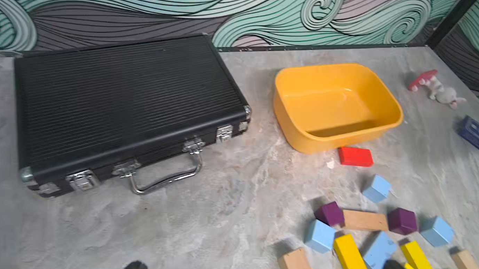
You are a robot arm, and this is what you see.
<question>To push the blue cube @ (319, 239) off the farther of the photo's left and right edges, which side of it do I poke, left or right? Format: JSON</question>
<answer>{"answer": "right"}</answer>
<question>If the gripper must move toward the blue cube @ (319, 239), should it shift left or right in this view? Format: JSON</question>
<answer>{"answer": "right"}</answer>
